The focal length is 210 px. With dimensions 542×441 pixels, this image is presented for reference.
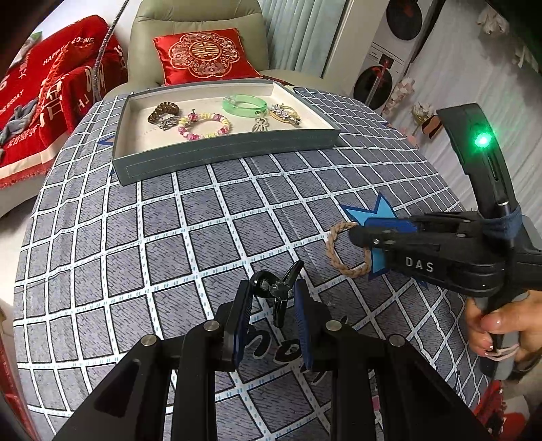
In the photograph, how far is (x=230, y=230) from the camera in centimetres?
17.4

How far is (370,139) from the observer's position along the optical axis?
36.1 cm

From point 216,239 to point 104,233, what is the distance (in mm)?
108

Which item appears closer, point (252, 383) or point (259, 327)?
point (252, 383)

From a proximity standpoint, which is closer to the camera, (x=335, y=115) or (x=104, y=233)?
(x=104, y=233)

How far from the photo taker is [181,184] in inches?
7.52

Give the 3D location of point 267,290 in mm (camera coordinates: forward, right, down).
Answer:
(124, -3, 35)

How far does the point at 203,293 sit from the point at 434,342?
0.228 m

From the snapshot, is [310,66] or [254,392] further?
[310,66]

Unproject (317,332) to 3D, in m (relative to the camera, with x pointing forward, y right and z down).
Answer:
(0.076, 0.018, 0.040)

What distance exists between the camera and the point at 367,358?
0.062 meters

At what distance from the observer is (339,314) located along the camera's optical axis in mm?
151

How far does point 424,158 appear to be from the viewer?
0.405 m

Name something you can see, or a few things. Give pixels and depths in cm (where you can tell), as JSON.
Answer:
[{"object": "tan braided ring", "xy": [346, 251]}, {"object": "green bangle", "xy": [245, 105]}, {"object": "grey tray", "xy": [224, 153], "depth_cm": 21.2}, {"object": "black hair clip", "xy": [278, 288], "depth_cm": 11.9}, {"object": "brown coil hair tie", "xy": [163, 111]}, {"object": "red cushion", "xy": [203, 54]}]

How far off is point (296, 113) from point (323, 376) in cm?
37.8

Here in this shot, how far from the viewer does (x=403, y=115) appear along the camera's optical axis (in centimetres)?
164.4

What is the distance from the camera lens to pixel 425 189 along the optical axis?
312mm

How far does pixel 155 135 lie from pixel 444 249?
1.040 ft
